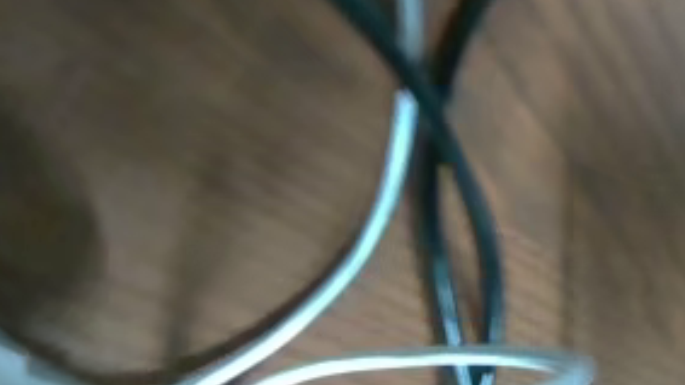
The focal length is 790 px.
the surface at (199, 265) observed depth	5.3 in
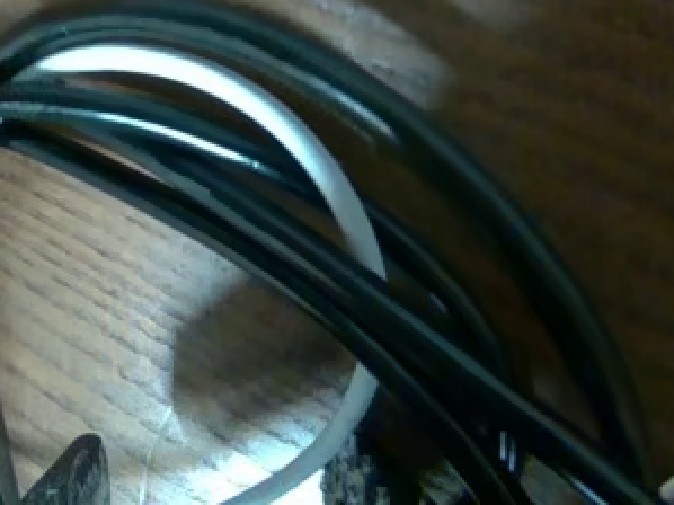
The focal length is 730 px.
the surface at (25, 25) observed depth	3.5 in
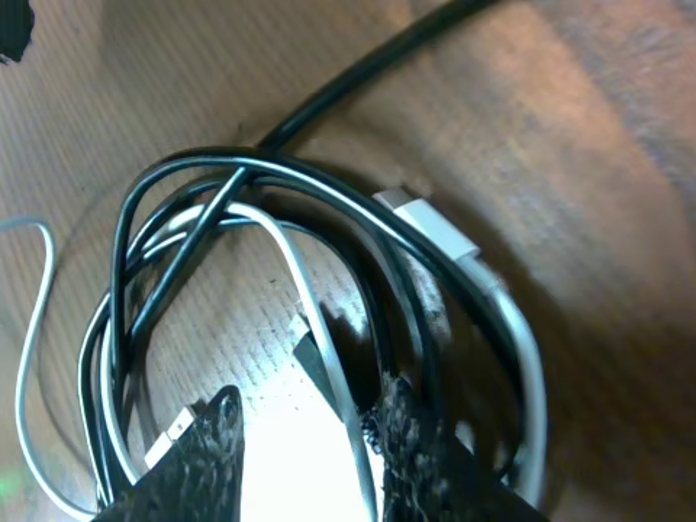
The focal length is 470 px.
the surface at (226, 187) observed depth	4.6 in
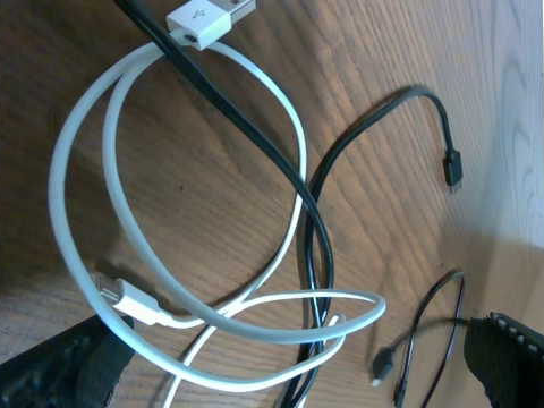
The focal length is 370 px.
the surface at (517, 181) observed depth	19.0 in
